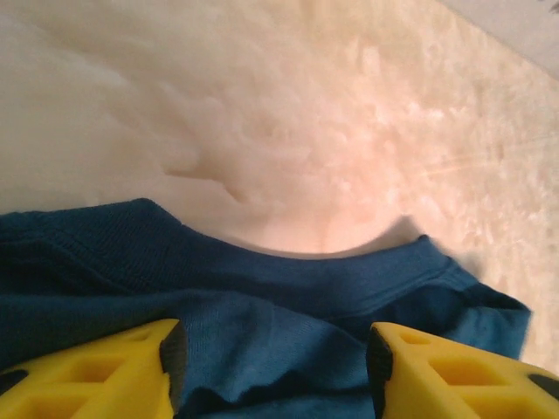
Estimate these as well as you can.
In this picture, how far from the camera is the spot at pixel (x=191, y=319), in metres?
0.095 m
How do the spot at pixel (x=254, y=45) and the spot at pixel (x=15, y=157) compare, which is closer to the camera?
the spot at pixel (x=15, y=157)
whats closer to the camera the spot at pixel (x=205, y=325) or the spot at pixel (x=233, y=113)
the spot at pixel (x=205, y=325)
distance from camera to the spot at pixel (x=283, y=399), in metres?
0.109 m
